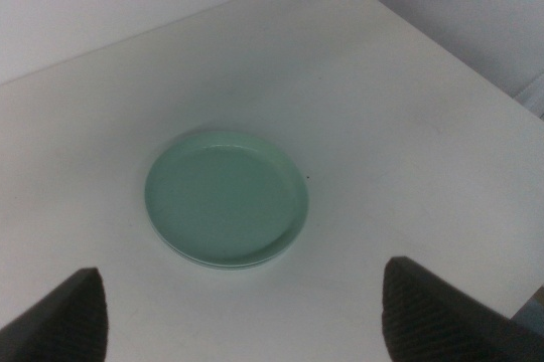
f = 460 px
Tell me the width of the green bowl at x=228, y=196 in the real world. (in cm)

19 cm

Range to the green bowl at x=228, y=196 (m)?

0.55 m

